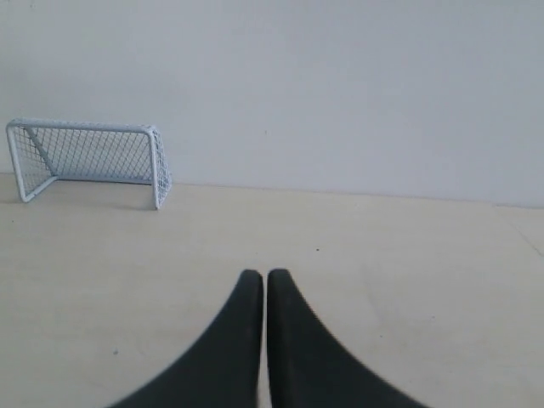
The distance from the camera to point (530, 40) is 57 cm.
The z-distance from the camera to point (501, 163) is 66 cm.
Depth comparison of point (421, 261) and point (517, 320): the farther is point (421, 261).
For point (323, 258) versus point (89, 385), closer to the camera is point (89, 385).
